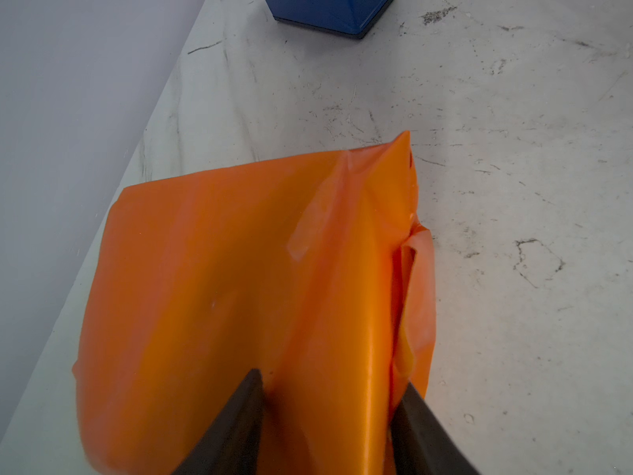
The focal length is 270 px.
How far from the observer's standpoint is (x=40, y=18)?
12.19 inches

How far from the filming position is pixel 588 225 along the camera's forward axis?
13.4 centimetres

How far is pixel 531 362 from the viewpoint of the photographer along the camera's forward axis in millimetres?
126

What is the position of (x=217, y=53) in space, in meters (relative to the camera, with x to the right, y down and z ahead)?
(-0.139, -0.245, 0.381)

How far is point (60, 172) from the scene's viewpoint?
326 mm

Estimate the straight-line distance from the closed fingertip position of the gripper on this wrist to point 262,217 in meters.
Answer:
0.070

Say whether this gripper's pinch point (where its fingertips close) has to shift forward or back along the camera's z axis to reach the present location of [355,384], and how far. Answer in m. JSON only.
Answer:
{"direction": "back", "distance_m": 0.026}

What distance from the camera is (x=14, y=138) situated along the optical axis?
29.6 cm

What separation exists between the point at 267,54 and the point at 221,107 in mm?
83

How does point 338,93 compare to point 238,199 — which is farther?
point 338,93

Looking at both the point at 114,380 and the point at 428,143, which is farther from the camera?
the point at 428,143

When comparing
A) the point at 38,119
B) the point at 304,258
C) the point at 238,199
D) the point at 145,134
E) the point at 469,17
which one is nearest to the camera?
the point at 304,258

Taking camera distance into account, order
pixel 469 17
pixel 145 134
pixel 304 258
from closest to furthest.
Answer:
1. pixel 304 258
2. pixel 469 17
3. pixel 145 134

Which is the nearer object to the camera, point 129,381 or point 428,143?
point 129,381

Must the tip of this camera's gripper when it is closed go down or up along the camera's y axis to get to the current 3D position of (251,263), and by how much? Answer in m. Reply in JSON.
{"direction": "up", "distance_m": 0.040}

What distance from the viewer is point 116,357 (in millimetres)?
129

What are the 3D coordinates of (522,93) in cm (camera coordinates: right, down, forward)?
(14.0, -9.1, 17.3)

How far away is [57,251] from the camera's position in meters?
0.326

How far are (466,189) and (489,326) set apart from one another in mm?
80

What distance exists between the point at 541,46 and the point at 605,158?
0.092 metres

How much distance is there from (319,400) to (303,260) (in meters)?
0.046

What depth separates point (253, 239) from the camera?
0.391 feet

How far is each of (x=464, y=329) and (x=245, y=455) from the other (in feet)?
0.394

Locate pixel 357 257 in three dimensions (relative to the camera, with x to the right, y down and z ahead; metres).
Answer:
(0.013, 0.006, 0.084)

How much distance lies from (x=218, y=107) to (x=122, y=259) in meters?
0.233

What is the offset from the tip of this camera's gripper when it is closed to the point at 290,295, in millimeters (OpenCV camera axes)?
(-14, -29, 6)

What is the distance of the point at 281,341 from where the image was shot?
9.6 centimetres
